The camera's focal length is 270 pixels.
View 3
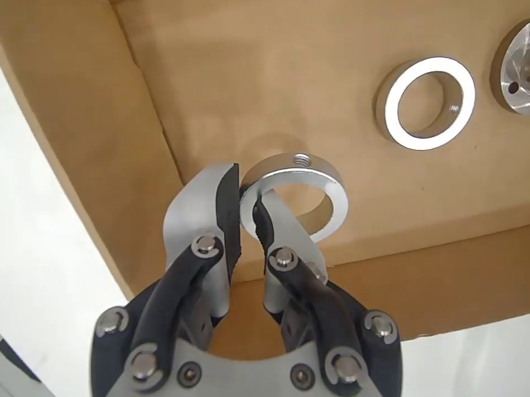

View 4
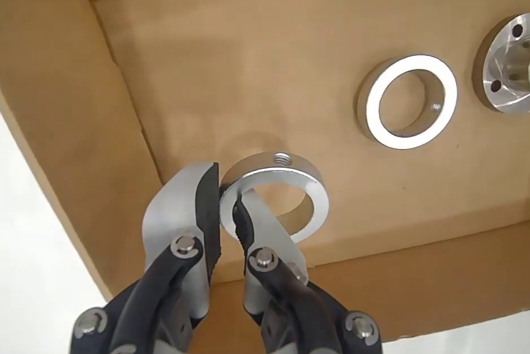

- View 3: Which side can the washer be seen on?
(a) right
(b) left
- (a) right
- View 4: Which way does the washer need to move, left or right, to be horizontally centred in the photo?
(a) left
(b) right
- (a) left
